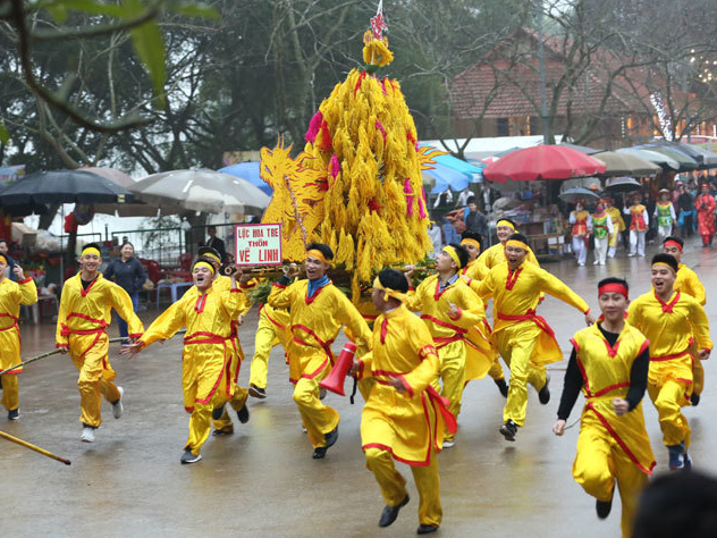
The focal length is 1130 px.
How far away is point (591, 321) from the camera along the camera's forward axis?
8.48 metres

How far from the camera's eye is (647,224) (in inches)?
1079

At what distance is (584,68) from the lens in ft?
101

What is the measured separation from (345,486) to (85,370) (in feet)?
10.7

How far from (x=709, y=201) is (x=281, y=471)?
22249 mm

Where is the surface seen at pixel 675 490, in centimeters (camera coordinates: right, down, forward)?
(58, 40, 208)

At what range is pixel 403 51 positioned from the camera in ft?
98.5

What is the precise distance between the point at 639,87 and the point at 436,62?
75.6 feet

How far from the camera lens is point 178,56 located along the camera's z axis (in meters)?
28.7

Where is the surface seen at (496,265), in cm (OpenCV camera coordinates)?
(136, -4, 1127)

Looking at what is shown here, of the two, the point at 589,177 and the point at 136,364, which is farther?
the point at 589,177

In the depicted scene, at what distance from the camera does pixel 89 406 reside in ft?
33.7

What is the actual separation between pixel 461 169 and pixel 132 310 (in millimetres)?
16237

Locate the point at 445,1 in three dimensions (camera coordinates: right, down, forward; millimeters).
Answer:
(2315, -7131, 30353)

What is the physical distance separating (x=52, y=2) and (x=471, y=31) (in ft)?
102

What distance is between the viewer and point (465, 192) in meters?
34.2

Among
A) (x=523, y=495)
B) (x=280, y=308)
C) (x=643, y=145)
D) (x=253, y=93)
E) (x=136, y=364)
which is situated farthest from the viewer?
(x=643, y=145)

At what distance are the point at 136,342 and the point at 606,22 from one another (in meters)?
25.2

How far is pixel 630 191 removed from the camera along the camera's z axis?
3174 cm

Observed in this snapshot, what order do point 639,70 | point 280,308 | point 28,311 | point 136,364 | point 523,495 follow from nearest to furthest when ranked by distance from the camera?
point 523,495 < point 280,308 < point 136,364 < point 28,311 < point 639,70

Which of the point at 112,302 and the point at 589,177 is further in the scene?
the point at 589,177

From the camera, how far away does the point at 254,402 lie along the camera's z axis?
12.0 metres

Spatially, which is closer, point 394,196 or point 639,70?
point 394,196
